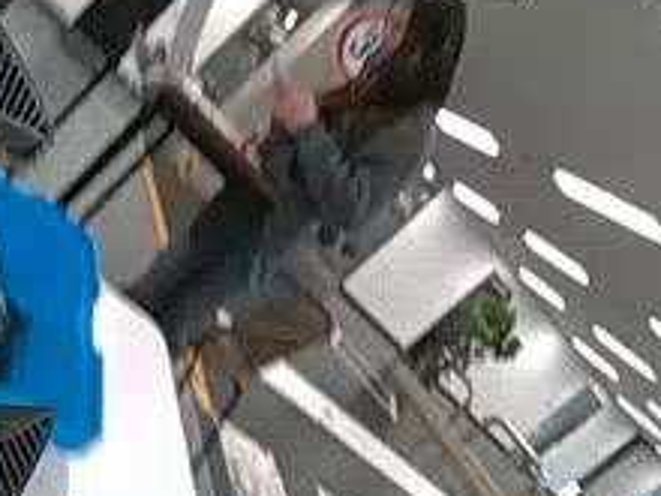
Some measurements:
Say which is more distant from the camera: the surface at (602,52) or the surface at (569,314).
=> the surface at (569,314)
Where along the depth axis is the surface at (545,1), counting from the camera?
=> 374 cm
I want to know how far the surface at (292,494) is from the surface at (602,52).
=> 282 cm
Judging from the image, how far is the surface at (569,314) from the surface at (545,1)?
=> 349 cm
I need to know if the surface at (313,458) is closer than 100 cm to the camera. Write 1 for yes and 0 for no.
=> 0
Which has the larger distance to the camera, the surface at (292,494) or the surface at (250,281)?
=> the surface at (292,494)
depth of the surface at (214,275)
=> 149 cm
